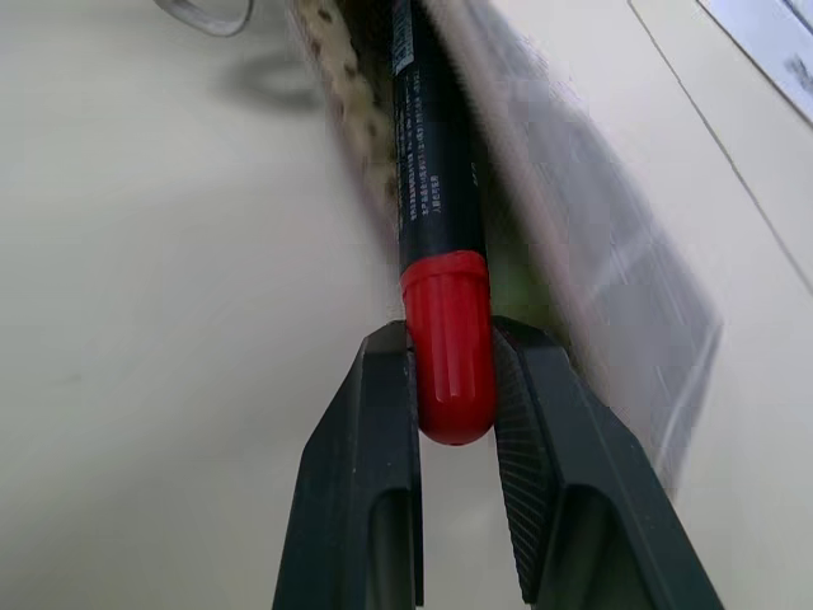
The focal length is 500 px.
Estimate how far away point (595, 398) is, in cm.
6.9
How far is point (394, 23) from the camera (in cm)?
11.6
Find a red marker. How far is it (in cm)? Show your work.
Location: (445, 272)
Edges: (401, 224), (481, 217)
Span in pixels = √((481 - 401)² + (224 - 217)²) = 80 px
True span ≈ 1.6 cm
Distance = focal length × true span / span in pixels = 500 × 1.6 / 80 = 10.0 cm
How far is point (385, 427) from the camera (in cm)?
6.6
